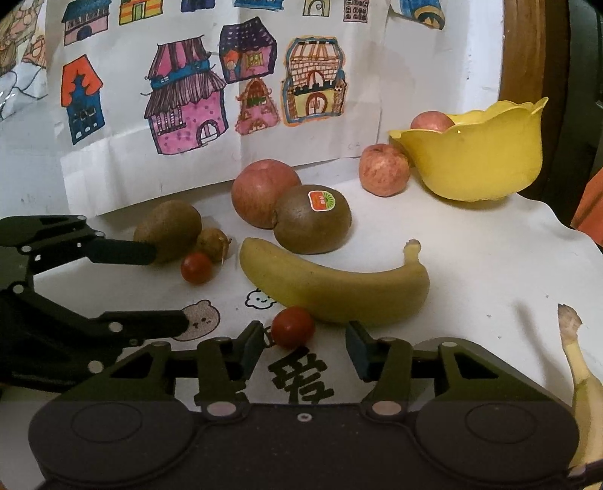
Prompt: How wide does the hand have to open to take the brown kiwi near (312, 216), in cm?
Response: Somewhere near 6.3 centimeters.

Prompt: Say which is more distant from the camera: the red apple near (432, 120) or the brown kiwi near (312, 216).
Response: The red apple is further.

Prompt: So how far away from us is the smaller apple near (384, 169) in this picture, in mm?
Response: I'd estimate 290 millimeters.

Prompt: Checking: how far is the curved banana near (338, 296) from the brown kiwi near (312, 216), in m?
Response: Best guess: 0.068 meters.

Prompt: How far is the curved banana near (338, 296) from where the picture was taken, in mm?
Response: Close to 171 millimeters.

